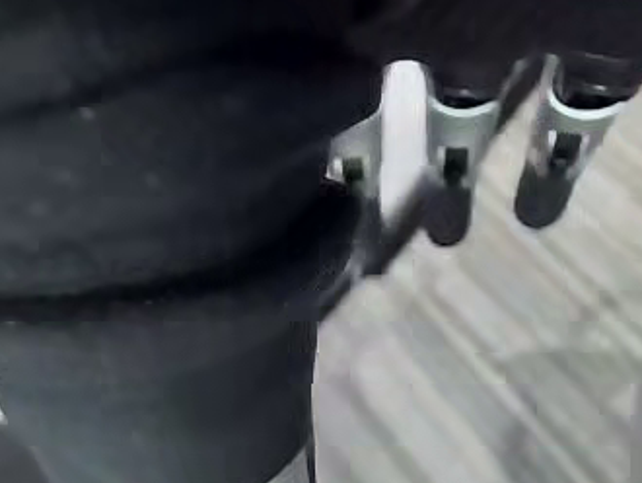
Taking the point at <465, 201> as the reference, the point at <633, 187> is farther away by 0.400m.
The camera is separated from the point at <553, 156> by 0.140m.
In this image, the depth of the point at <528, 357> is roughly 0.597m.
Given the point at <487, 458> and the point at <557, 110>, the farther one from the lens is the point at <487, 458>.
